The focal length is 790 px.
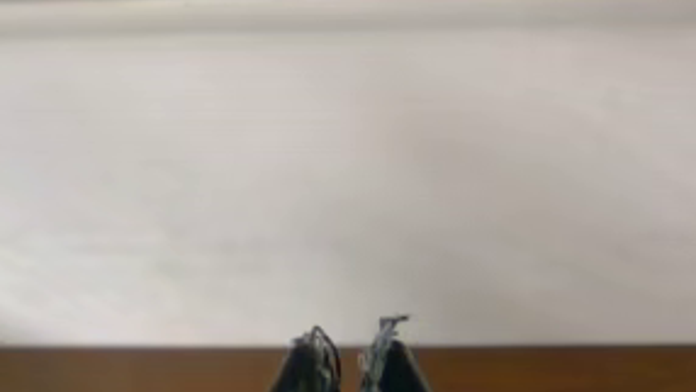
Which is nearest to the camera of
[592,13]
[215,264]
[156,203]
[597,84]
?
[592,13]

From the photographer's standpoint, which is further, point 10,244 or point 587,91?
point 10,244

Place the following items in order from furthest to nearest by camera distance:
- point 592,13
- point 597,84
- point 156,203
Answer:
point 156,203 → point 597,84 → point 592,13

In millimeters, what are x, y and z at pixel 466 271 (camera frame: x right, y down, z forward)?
(99, 62, 676)

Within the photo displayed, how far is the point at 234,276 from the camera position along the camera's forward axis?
685 millimetres

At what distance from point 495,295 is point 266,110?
0.277 m

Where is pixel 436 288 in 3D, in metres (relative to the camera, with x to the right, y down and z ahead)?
(0.076, 0.078, 0.693)

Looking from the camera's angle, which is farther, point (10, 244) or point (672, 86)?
point (10, 244)

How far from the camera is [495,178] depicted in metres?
0.601

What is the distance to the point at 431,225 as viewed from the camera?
63.7 centimetres

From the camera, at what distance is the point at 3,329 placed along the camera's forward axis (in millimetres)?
746

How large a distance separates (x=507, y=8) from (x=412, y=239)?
221 millimetres

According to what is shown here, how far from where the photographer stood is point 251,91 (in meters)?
0.543

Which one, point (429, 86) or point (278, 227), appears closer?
point (429, 86)

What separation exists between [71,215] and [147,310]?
0.129 meters

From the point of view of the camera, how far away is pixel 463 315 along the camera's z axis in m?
0.720

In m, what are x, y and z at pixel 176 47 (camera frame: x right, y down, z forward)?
(-0.114, -0.099, 0.517)

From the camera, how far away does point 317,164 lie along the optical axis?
59.2 cm

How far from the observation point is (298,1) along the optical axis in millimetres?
505

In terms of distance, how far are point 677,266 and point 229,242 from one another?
0.373 m

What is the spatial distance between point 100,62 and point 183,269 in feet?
0.718

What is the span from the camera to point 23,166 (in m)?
0.597

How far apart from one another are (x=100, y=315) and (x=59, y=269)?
0.224 feet
